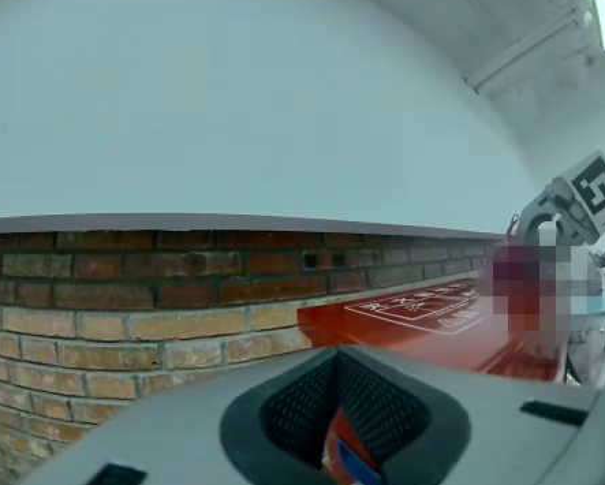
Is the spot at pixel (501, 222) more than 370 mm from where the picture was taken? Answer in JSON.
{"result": true}

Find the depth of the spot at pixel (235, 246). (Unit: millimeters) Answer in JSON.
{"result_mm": 436}

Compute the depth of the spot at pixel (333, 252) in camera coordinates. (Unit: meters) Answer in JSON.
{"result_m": 0.514}

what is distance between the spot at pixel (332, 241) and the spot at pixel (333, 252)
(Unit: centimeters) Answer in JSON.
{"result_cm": 2.8}

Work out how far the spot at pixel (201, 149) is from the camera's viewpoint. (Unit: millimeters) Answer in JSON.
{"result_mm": 308}

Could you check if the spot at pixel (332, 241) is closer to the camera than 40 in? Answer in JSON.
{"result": true}

